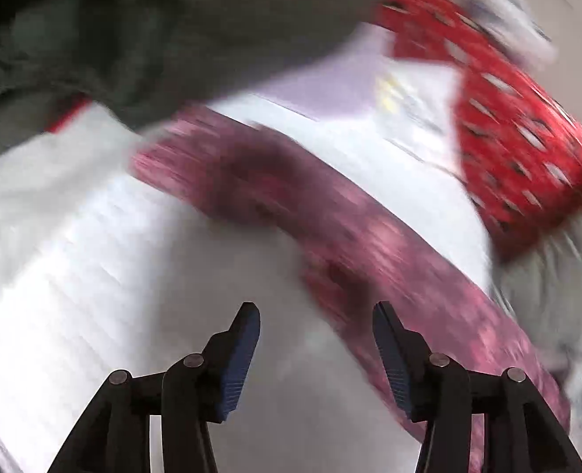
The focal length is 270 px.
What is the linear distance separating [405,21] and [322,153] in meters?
0.316

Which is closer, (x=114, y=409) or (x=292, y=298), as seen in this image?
(x=114, y=409)

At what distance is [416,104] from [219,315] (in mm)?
362

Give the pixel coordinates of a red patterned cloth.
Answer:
[523,144]

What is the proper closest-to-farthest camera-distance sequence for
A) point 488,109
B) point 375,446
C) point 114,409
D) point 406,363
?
point 114,409 → point 406,363 → point 375,446 → point 488,109

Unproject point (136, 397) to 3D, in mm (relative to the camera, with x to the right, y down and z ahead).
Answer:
(-49, 49, 64)

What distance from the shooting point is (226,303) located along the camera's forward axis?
0.530ft

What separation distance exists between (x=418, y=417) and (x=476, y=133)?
390 mm

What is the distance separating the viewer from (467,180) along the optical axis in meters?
0.319

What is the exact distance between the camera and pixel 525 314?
216 mm

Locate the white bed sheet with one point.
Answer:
(91, 255)

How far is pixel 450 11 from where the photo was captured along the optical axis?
0.269 meters

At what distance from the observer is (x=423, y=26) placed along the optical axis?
302 millimetres

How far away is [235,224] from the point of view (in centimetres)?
17.9

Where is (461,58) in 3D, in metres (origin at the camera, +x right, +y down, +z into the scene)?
(0.255, -0.274, 0.292)

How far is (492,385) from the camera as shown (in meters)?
0.060

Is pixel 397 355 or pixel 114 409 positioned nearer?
pixel 114 409

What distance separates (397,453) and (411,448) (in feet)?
0.044

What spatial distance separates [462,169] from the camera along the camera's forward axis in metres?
0.321
